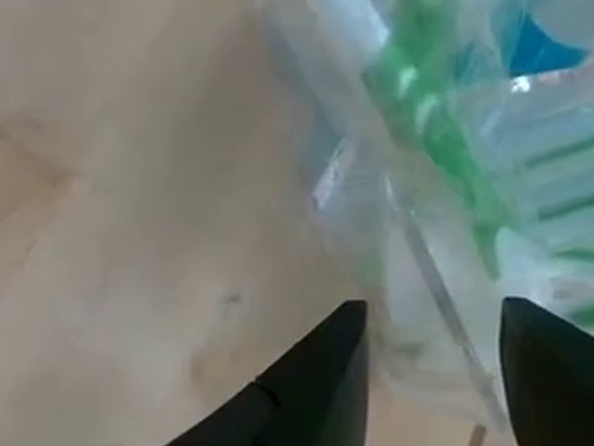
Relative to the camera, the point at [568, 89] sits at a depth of 18.2 centimeters.
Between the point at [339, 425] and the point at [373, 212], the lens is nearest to the point at [339, 425].
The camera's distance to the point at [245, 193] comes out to 18.3 centimeters.
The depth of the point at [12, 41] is 18.5 centimeters.
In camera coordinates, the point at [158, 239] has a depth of 17.8 centimeters.
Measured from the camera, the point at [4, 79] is 18.2 centimeters away.
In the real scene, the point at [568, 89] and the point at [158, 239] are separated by 12.8 centimeters, point to point.
